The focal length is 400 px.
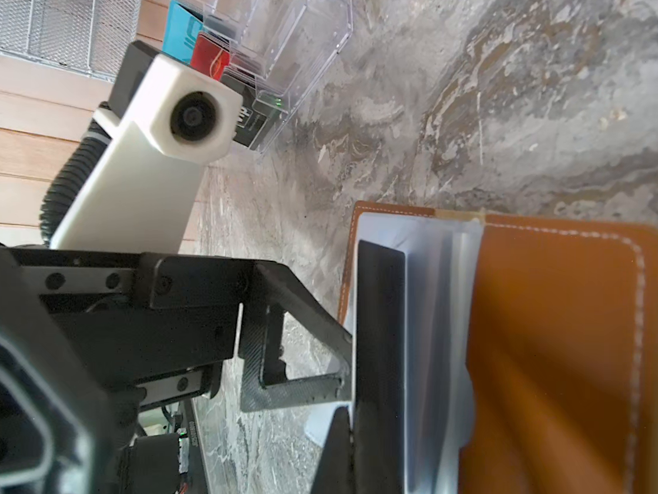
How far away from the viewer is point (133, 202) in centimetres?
16.6

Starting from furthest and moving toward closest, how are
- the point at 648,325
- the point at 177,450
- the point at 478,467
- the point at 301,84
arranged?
the point at 177,450 → the point at 301,84 → the point at 478,467 → the point at 648,325

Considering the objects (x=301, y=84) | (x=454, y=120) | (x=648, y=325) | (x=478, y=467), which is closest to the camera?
(x=648, y=325)

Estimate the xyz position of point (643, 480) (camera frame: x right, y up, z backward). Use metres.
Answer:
(0.061, -0.041, -0.078)

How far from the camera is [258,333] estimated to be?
197 mm

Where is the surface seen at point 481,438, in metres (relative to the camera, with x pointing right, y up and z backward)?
(0.041, -0.047, -0.109)

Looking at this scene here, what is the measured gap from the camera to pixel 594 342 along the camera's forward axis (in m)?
0.084

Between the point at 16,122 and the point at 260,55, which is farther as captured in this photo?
the point at 16,122

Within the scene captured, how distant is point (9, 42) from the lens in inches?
19.91

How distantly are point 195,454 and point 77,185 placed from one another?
0.413 m

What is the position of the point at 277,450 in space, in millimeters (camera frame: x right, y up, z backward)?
(-34, -126, -287)

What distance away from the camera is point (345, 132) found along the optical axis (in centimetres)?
23.2

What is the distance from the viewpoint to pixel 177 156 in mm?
157

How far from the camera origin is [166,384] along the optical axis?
0.188 meters

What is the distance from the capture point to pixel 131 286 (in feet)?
0.562

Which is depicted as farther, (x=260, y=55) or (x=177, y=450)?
(x=177, y=450)

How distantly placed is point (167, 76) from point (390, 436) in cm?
13.1

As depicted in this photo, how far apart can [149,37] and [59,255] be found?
63.8cm

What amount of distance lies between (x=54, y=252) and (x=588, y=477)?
6.90 inches

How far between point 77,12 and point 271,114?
41.6 cm

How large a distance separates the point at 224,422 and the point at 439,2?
386 millimetres

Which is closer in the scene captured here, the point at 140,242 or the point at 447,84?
the point at 447,84

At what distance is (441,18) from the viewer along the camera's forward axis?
0.160m
